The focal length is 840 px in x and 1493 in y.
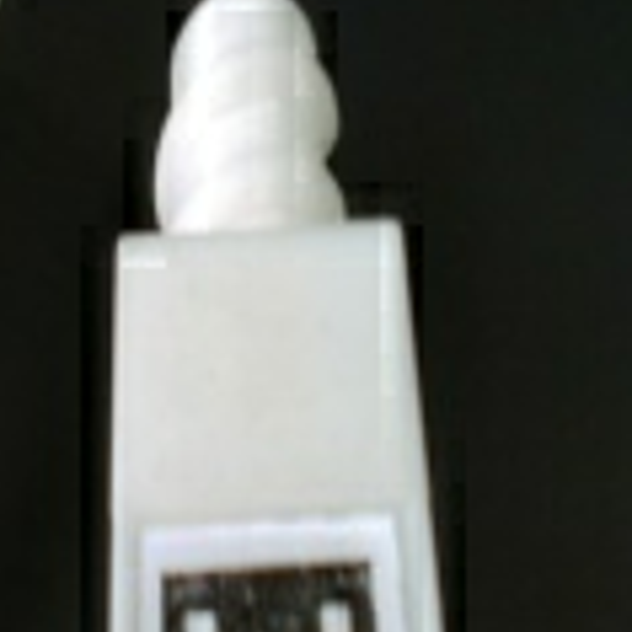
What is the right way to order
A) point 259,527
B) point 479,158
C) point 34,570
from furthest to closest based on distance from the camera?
point 479,158 > point 34,570 > point 259,527

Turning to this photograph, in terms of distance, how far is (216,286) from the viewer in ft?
0.26

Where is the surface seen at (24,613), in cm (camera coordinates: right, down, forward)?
(-3.7, 2.1, 10.5)

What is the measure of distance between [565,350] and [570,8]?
38 mm

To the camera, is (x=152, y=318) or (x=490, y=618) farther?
(x=490, y=618)

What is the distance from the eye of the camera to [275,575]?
0.07 meters

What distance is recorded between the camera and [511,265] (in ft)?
0.43

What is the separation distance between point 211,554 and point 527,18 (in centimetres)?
9.2

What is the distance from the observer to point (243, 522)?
2.93 inches

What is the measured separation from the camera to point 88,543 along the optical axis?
0.356ft

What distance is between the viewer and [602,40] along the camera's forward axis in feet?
0.48

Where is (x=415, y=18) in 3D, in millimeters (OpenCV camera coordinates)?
(16, -27, 143)

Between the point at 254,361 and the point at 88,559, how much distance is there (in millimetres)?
41

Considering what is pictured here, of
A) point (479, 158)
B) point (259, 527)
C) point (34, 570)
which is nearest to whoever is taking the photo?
point (259, 527)

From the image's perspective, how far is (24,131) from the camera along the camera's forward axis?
0.13 metres

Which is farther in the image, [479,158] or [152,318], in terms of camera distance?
[479,158]

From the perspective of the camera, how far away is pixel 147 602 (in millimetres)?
72

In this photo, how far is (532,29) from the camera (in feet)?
0.47

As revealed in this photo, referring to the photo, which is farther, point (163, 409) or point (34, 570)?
point (34, 570)

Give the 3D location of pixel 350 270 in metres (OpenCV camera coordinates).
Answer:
(0.003, -0.002, 0.082)

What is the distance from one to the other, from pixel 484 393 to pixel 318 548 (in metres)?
0.05

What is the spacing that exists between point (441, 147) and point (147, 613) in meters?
0.08

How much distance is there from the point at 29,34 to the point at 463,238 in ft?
0.23
